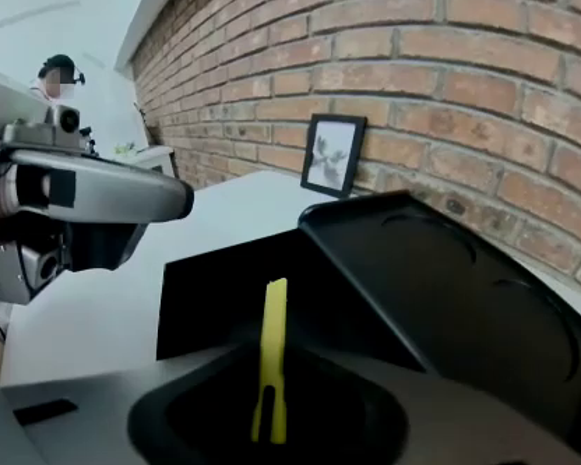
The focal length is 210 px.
Estimate depth: the open black box at pixel column 457, row 307. A rough figure will do.
Answer:
104 millimeters
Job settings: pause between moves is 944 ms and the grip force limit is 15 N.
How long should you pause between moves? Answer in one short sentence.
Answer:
I should pause for 944 ms between moves.
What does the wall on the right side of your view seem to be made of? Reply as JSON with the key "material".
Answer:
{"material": "brick"}
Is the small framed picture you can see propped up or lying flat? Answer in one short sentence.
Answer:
The framed picture is propped up.
The point at column 108, row 136 or the spot at pixel column 273, row 356, farther from camera?
Answer:
the point at column 108, row 136
Does the point at column 118, row 303 lie beyond 90 millimeters of the camera? Write 1 for yes and 0 for no.
Answer:
1
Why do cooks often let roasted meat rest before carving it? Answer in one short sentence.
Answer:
Resting helps the meat keep its juices when it is cut.
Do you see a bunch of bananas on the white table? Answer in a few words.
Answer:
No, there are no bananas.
